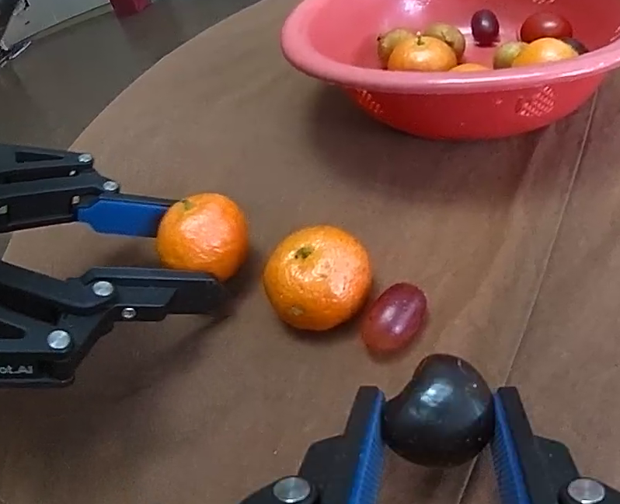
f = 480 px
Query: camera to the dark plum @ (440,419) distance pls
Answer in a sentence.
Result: I'd estimate 9.9 cm.
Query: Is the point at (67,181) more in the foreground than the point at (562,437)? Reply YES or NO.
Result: NO
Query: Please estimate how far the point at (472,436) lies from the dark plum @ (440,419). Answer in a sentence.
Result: They're about 0.9 cm apart.
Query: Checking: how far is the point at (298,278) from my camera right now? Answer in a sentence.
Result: The depth is 16.1 cm.
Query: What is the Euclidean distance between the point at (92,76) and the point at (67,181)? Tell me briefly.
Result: Around 237.2 cm, point to point.
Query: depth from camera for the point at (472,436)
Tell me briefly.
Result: Around 9.7 cm.
